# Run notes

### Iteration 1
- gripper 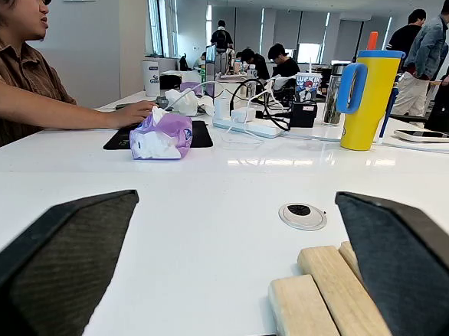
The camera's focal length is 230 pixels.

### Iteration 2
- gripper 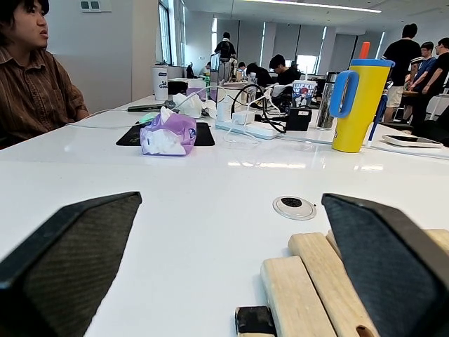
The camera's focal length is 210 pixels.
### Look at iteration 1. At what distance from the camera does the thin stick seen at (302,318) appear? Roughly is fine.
0.15 meters

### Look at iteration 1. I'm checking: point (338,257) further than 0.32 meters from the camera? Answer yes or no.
No

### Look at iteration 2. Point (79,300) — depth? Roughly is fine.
0.06 meters

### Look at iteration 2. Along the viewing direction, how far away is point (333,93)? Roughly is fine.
0.49 meters

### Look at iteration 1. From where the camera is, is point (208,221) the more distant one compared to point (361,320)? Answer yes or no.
Yes

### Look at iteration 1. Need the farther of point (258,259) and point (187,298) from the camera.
Point (258,259)

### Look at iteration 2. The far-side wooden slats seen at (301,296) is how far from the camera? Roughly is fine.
0.16 meters

